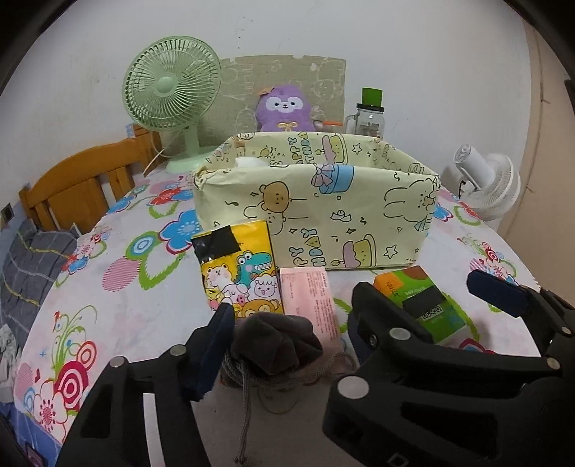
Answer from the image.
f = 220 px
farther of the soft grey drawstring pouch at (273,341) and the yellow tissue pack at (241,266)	the yellow tissue pack
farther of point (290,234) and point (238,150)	point (238,150)
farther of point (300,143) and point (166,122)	point (166,122)
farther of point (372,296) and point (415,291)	point (415,291)
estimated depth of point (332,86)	19.7 inches
